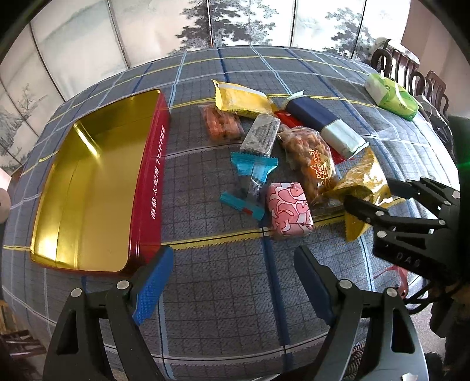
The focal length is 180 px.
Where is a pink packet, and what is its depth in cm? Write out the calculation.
Pixel: (289, 209)
Endpoints: (269, 212), (308, 205)
Size in pixels = √((308 − 269)² + (212 − 205)²) = 40 px
Actual size ≈ 3.4 cm
Distance from the camera = focal length × actual size / size in pixels = 180 × 3.4 / 40 = 15.3 cm
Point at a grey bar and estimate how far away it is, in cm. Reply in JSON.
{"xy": [261, 136], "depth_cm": 16.8}
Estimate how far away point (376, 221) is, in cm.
11.0
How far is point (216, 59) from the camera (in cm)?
35.4
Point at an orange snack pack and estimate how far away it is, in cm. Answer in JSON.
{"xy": [222, 126], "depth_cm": 19.9}
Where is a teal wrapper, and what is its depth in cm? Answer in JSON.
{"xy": [253, 170], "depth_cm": 15.8}
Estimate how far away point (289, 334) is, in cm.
11.2
